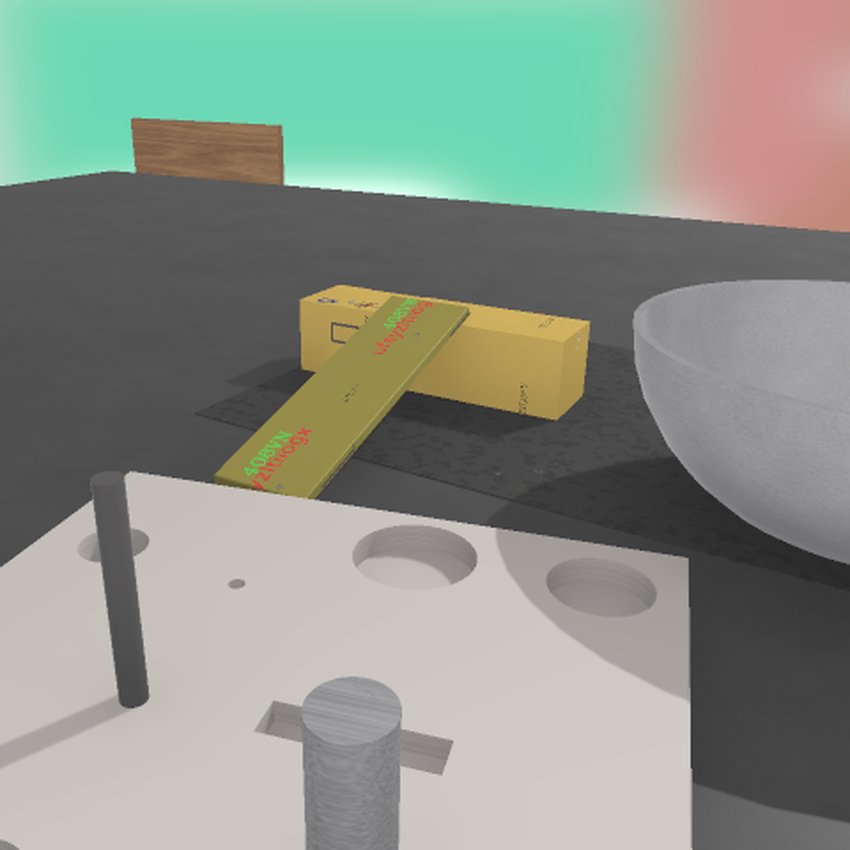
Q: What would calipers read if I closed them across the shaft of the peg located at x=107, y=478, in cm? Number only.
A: 0.7
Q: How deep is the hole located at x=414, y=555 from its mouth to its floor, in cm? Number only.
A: 0.8
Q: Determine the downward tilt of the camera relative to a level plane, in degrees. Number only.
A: 22
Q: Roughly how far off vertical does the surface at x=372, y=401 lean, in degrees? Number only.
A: 74
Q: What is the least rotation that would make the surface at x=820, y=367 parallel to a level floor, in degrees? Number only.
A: 60
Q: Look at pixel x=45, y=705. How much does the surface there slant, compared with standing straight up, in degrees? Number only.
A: 90
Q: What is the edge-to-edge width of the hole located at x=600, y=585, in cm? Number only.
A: 3.0
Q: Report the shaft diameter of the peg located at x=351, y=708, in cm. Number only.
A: 1.5
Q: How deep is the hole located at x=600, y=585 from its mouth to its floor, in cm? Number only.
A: 0.8
